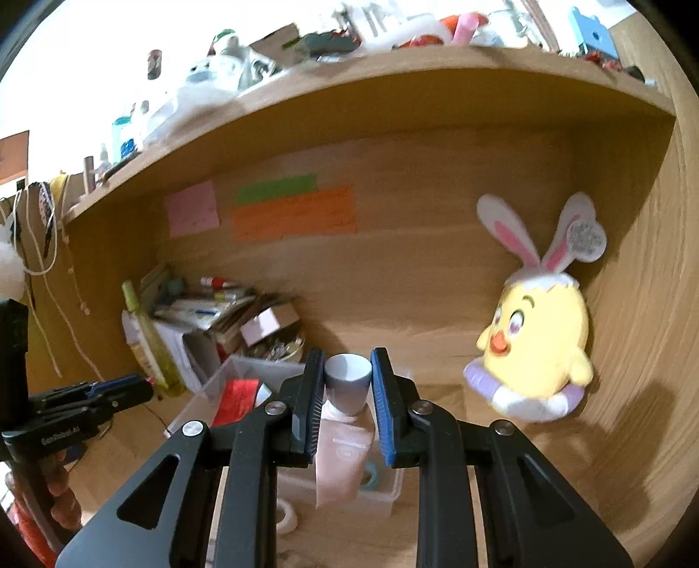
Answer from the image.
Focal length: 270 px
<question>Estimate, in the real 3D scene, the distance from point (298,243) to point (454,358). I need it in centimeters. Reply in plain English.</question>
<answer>The distance from point (298,243) to point (454,358) is 31.1 cm.</answer>
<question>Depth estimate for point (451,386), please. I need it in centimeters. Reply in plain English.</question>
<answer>Looking through the camera, point (451,386) is about 35.3 cm away.</answer>
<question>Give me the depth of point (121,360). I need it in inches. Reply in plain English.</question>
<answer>Along the camera's viewing axis, point (121,360) is 15.9 in out.</answer>
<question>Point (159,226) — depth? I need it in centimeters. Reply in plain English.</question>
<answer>The z-distance from the camera to point (159,226) is 47.2 cm.</answer>
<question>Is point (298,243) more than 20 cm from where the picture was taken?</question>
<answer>Yes.</answer>
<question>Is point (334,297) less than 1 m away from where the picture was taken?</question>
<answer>Yes.</answer>
